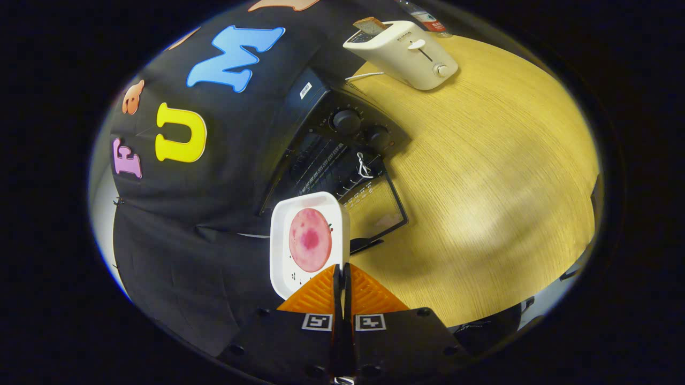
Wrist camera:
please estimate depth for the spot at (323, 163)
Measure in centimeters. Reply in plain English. Estimated at 37.0 cm.
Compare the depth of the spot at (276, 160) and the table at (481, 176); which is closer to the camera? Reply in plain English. The table at (481, 176), I think.
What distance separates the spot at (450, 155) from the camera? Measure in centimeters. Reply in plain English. 22.9 cm from the camera.
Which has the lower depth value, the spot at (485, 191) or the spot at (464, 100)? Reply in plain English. It looks like the spot at (485, 191) is nearer.
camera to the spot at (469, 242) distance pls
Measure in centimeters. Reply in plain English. The depth is 17.3 cm.
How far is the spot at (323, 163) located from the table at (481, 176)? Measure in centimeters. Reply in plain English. Looks like 30.7 cm.
